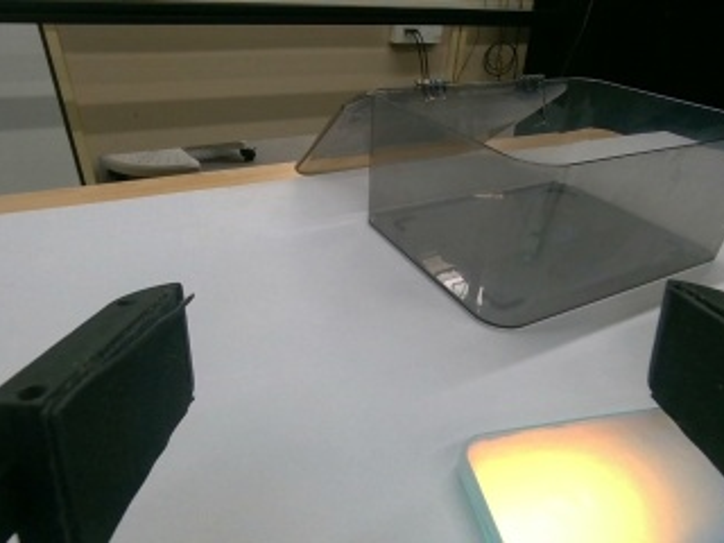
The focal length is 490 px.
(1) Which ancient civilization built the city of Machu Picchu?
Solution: The Inca civilization.
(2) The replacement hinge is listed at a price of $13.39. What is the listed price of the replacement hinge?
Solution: The replacement hinge is listed at $13.39.
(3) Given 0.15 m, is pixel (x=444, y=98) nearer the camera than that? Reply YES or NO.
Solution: NO.
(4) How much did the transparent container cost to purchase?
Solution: The photo does not show its price.
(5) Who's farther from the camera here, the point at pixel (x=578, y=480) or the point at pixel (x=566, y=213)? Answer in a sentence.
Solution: When the point at pixel (x=578, y=480) and the point at pixel (x=566, y=213) are compared by camera distance, the farther is the point at pixel (x=566, y=213).
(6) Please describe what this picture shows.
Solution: The picture shows a transparent grey container with its lid open on a white tabletop, with a glowing yellow and white object in the foreground and dark gripper fingers at both sides.
